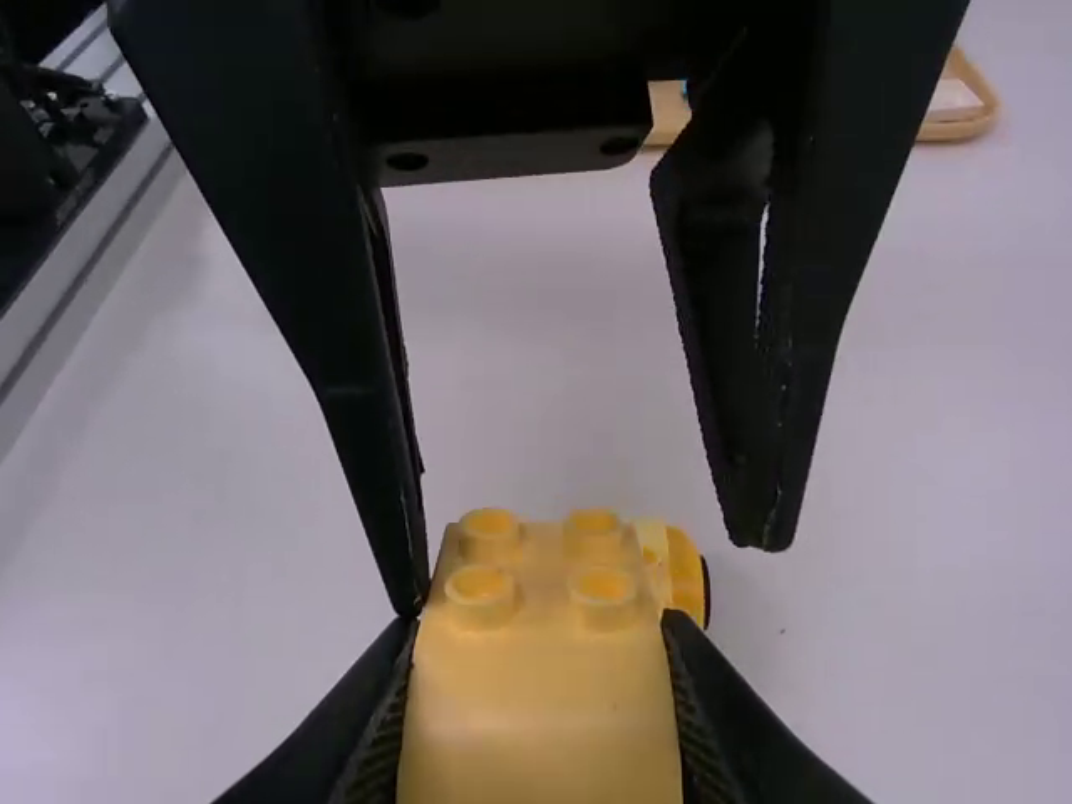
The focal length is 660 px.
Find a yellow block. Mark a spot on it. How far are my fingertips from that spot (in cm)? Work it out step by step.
Where the fingertips would meet: at (542, 650), depth ~ 9.5 cm
Yellow block: at (541, 702), depth ~ 7.4 cm
Ahead = object depth - fingertip depth = 7.4 - 9.5 = -2.1 cm
Right of the fingertips ~ 0.0 cm
Down from the fingertips ~ -0.2 cm
Total distance = sqrt(ahead**2 + right**2 + down**2) = sqrt((-2.1)**2 + 0.0**2 + (-0.2)**2) = 2.1 cm
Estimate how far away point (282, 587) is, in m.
0.26
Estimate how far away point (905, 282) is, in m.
0.34
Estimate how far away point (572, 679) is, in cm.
7.6
